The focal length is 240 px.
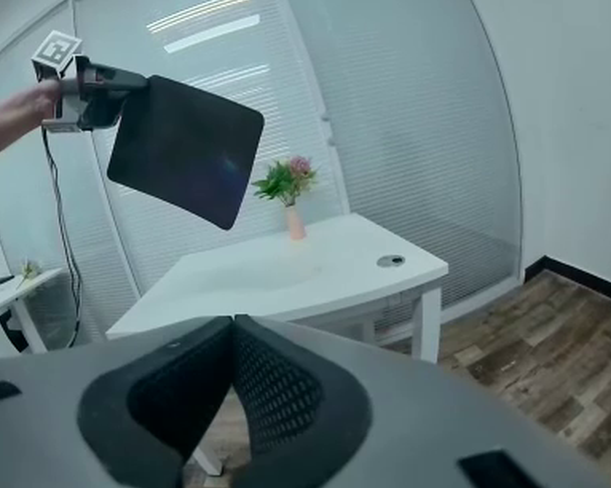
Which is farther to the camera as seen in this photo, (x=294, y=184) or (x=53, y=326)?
(x=53, y=326)

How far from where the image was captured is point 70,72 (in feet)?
0.601

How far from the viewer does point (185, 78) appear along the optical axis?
0.830m

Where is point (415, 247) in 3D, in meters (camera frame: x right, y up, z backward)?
(0.287, -0.016, -0.641)

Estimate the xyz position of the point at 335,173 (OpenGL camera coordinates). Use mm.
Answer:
(139, 302, -1036)

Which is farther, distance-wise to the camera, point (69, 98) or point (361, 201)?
point (361, 201)

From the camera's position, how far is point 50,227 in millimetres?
908

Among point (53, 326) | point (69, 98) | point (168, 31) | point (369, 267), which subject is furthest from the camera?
point (53, 326)

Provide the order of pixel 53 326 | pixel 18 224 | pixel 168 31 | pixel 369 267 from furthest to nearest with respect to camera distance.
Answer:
pixel 53 326 > pixel 18 224 > pixel 168 31 > pixel 369 267

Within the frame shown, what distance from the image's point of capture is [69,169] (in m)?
0.840

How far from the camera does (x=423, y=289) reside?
0.559 metres

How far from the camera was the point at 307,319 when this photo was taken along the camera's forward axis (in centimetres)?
52.8

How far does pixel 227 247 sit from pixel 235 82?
748 millimetres

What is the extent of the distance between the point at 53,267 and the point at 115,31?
1.458 meters

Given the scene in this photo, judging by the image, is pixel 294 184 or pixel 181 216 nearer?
pixel 294 184

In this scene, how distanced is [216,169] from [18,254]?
5.992 ft

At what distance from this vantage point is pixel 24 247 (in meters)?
0.908

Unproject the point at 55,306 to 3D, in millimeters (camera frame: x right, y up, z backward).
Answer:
(-1571, -513, -1052)

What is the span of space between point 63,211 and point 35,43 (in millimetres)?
1153

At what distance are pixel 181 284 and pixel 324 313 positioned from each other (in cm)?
48.0

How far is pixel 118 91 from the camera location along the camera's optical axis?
266 millimetres

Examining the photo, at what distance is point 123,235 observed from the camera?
0.993 metres

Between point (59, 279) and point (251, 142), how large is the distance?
1.584 m
